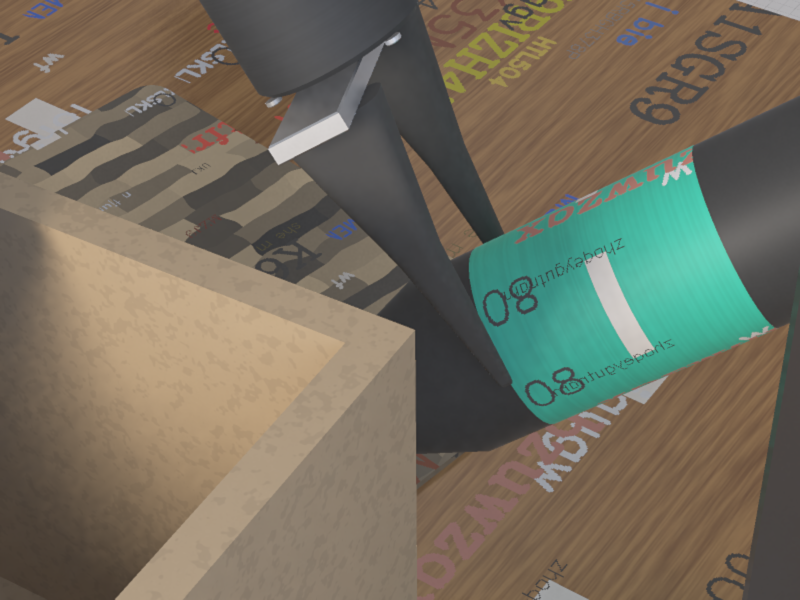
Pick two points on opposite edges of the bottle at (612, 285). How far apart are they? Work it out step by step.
True size: about 5.9 cm
Endpoints: (573, 202), (656, 379)
Size in the image = sqrt((656 - 573)^2 + (379 - 202)^2) = 195 px
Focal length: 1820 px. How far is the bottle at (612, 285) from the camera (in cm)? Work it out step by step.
Distance = focal length * true size / size in the image = 1820 * 5.9 / 195 = 55.1 cm
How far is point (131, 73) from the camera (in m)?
0.832
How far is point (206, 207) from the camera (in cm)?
75.2
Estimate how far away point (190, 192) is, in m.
0.760
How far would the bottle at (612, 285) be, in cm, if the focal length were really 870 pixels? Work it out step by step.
Distance = focal length * true size / size in the image = 870 * 5.9 / 195 = 26.3 cm
